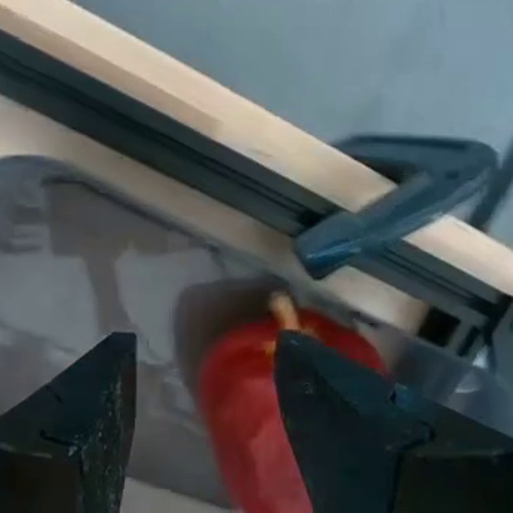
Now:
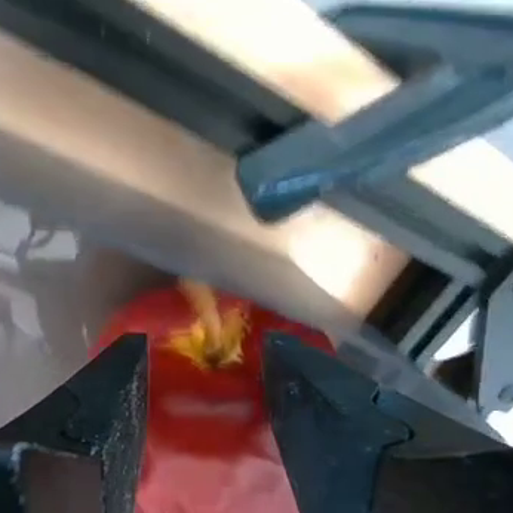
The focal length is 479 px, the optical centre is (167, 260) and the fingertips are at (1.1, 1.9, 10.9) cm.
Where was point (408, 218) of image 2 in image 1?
[418, 276]
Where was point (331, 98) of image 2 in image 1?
[352, 197]
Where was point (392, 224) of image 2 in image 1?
[408, 281]
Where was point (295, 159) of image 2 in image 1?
[332, 234]
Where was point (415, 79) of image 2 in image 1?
[406, 182]
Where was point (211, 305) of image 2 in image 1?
[293, 318]
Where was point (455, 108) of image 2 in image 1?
[431, 197]
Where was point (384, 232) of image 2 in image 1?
[404, 287]
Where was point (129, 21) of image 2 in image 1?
[210, 151]
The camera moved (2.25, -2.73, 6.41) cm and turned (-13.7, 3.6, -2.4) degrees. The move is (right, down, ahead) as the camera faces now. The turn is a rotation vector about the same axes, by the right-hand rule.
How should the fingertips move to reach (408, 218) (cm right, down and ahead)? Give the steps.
Match in image 1: (418, 276)
Lens distortion: small
Without the rotation = (418, 276) rotated by (13.7, -3.6, 2.4) degrees = (386, 171)
Shift in y = 171 - 218 = -47 px
Pixels from centre = 171 - 260 = -89 px
Depth = (focal length * move down - pixels from centre * move ahead) / shift = (479 * (-2.73) - (-89) * 6.41) / (-47) = (-1307.67 - (-570.49)) / (-47) = -737.18 / (-47) = 15.7 cm
Right of the camera = (x - centre x) * depth / focal length = (408 - 167) * 15.7 / 479 = 7.9 cm
Down from the camera = (y - centre y) * depth / focal length = (218 - 260) * 15.7 / 479 = -1.4 cm
Offset = (right, down, depth) - fingertips = (7.9, -1.4, 15.7) - (1.1, 1.9, 10.9) = (6.8, -3.3, 4.8) cm
Is that point where the fingertips would close? no
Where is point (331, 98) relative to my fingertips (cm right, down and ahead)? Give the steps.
Match in image 1: (352, 197)
Lens distortion: small
Without the rotation = (352, 197) rotated by (13.7, -3.6, 2.4) degrees = (333, 85)
Shift in y = 85 - 98 = -13 px
Pixels from centre = 85 - 260 = -175 px
Depth = (focal length * move down - pixels from centre * move ahead) / shift = (479 * (-2.73) - (-175) * 6.41) / (-13) = (-1307.67 - (-1121.75)) / (-13) = -185.92 / (-13) = 14.3 cm
Right of the camera = (x - centre x) * depth / focal length = (331 - 167) * 14.3 / 479 = 4.9 cm
Down from the camera = (y - centre y) * depth / focal length = (98 - 260) * 14.3 / 479 = -4.8 cm
Offset = (right, down, depth) - fingertips = (4.9, -4.8, 14.3) - (1.1, 1.9, 10.9) = (3.8, -6.7, 3.4) cm
Is that point where the fingertips would close? no
